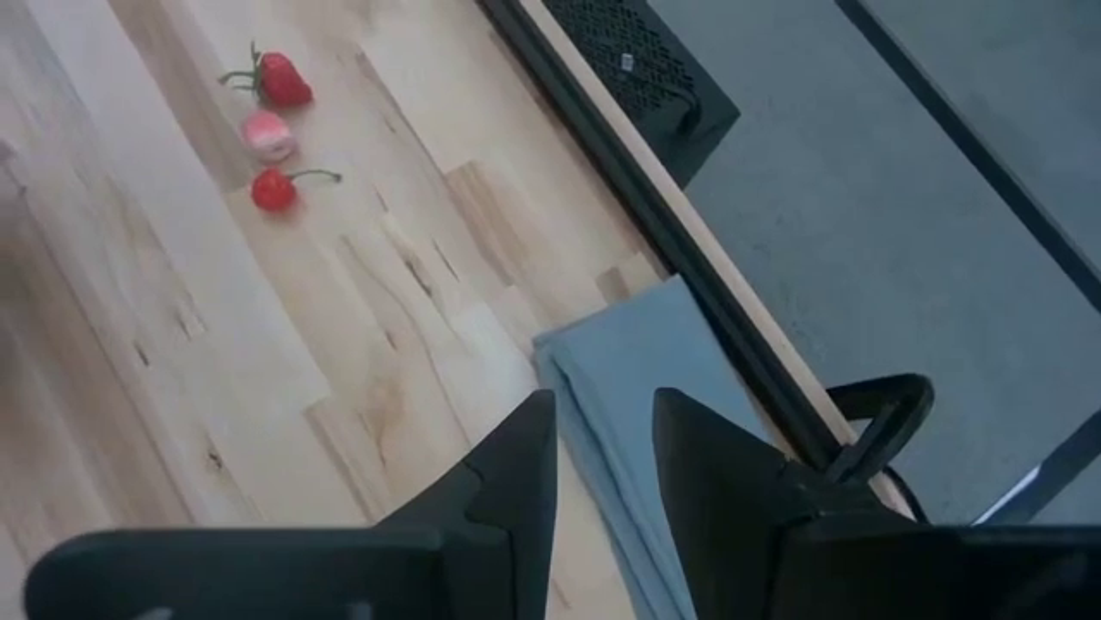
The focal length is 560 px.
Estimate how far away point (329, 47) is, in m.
0.40
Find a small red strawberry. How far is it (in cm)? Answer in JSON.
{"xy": [277, 83], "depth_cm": 36.0}
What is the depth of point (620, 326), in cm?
34.8
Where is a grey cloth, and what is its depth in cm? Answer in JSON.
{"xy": [644, 347], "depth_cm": 35.0}
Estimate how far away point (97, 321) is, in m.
0.33
